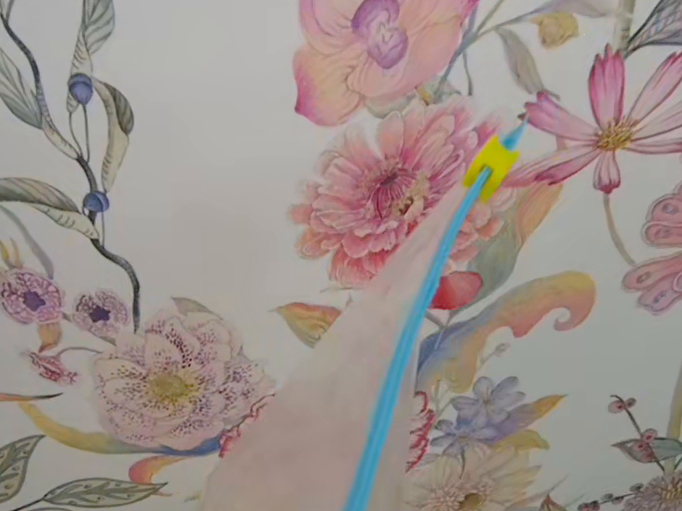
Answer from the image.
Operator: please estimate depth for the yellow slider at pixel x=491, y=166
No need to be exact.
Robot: 37 cm
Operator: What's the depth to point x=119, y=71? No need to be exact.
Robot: 32 cm
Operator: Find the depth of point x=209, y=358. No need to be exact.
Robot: 42 cm
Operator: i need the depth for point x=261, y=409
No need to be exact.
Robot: 44 cm
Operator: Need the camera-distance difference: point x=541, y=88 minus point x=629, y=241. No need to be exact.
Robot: -5 cm
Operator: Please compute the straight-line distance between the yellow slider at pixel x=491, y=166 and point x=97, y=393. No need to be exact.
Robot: 27 cm
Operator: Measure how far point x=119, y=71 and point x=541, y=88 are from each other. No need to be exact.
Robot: 20 cm
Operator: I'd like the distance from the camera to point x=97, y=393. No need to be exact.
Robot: 42 cm
